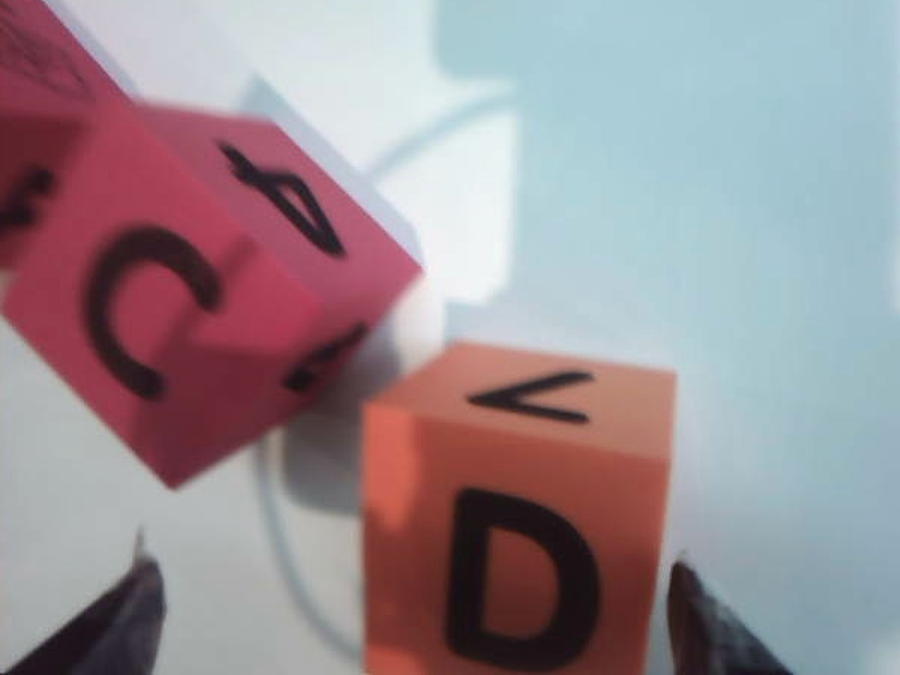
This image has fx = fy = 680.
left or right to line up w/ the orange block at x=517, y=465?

right

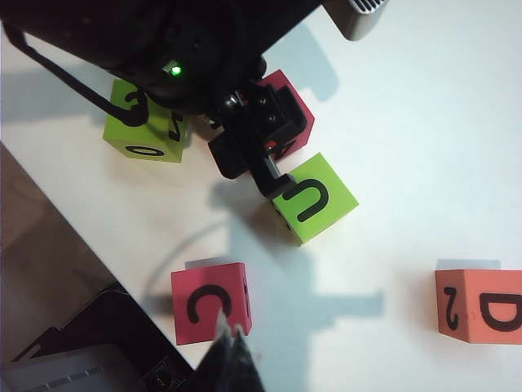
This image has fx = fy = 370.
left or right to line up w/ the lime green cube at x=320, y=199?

right

